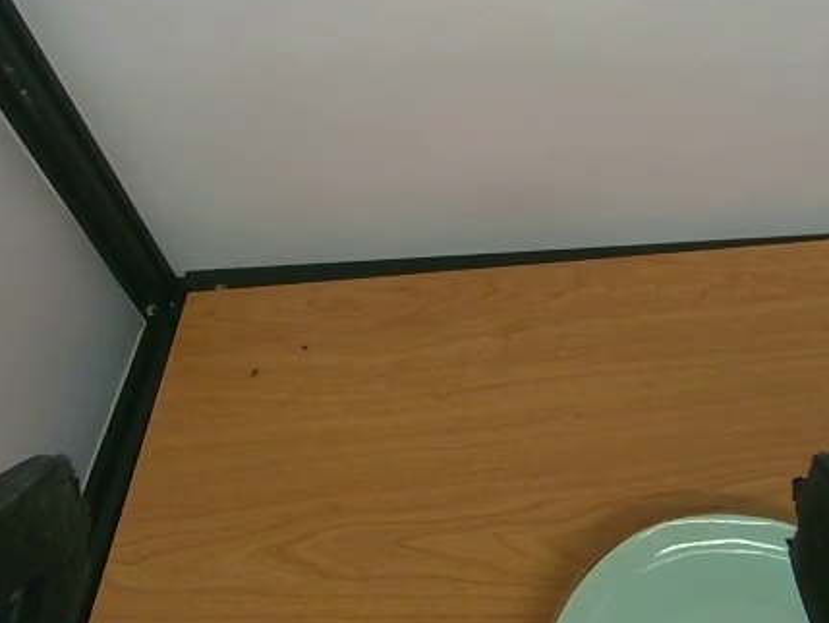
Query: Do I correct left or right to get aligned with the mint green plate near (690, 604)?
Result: Right
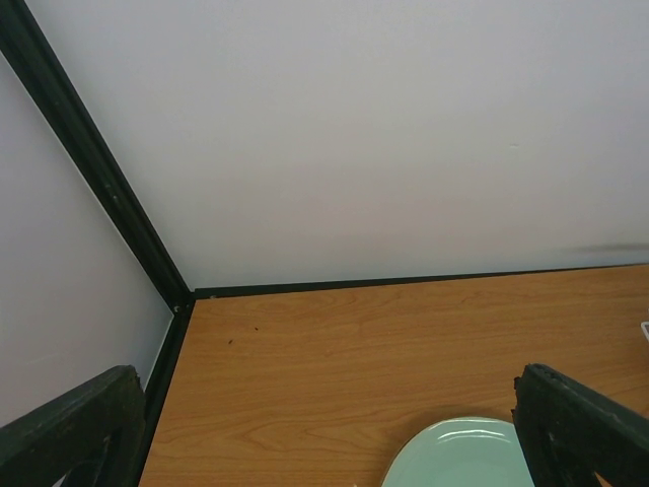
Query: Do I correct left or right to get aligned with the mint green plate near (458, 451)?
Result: Right
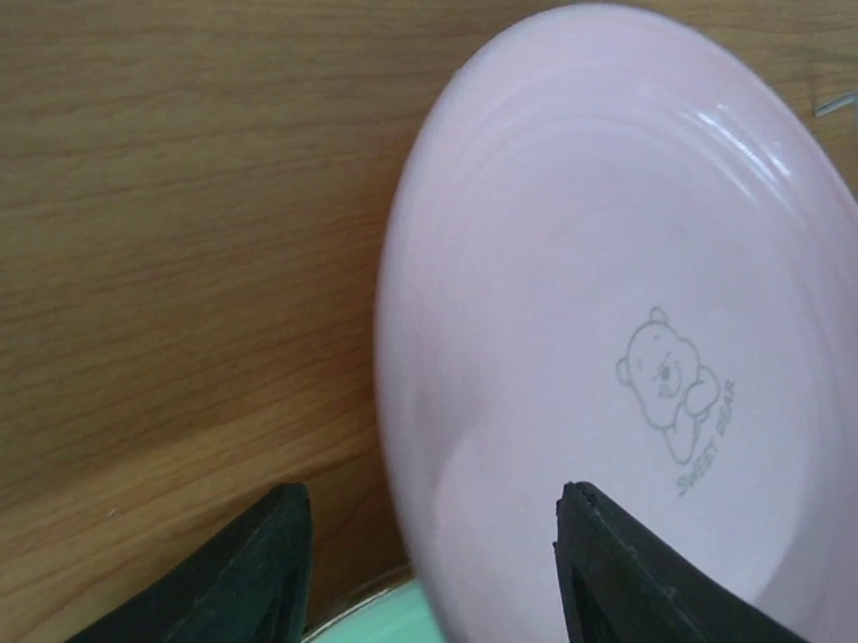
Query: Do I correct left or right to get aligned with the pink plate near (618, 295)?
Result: Right
